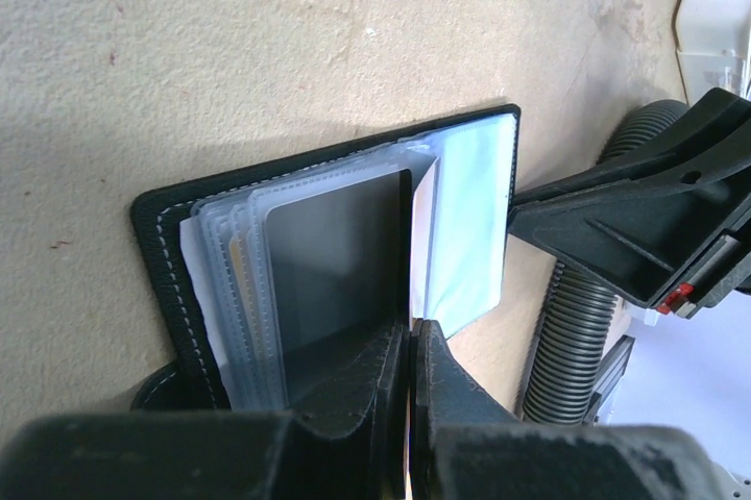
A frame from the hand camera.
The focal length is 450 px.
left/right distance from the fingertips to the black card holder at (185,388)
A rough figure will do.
56 millimetres left.
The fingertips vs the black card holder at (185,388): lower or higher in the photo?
Higher.
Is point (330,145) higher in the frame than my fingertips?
Yes.
